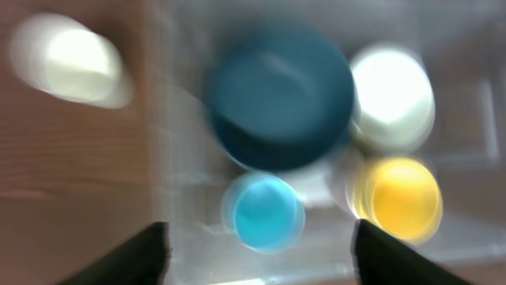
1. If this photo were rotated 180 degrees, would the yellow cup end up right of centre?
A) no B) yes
A) no
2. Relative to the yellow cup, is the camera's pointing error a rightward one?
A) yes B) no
B) no
